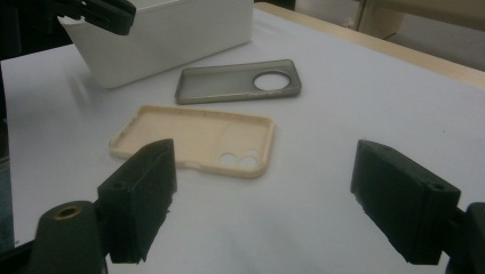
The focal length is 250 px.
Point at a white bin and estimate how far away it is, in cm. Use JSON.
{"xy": [184, 30], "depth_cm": 35.6}
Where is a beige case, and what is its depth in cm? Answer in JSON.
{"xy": [223, 139], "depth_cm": 27.0}
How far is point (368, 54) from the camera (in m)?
0.395
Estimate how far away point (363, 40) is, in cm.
47.5
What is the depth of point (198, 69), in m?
0.378
